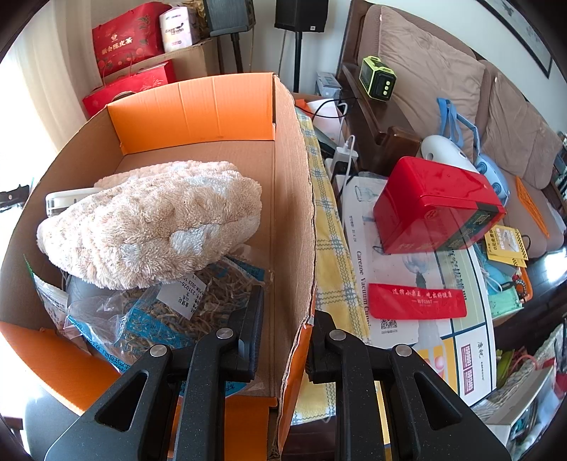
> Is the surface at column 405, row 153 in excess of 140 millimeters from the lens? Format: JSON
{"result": true}
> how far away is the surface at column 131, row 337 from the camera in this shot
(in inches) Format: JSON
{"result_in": 3.1}
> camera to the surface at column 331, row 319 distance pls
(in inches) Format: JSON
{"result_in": 3.6}
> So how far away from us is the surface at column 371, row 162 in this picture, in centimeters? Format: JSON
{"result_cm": 41.0}
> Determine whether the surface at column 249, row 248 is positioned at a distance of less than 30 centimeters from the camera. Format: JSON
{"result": true}
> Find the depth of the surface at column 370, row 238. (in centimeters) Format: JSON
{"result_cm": 29.1}
